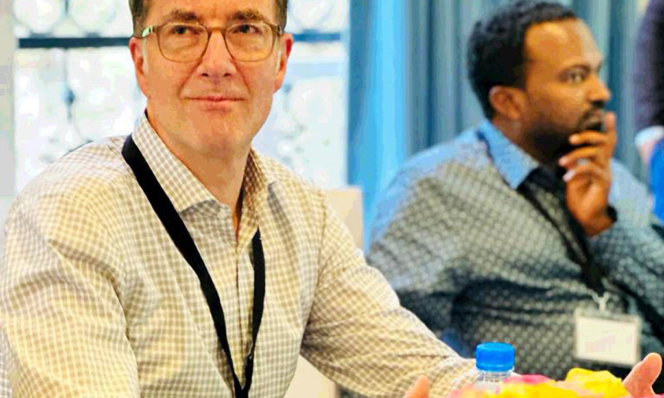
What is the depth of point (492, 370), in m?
1.89
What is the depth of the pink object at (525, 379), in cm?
180.4
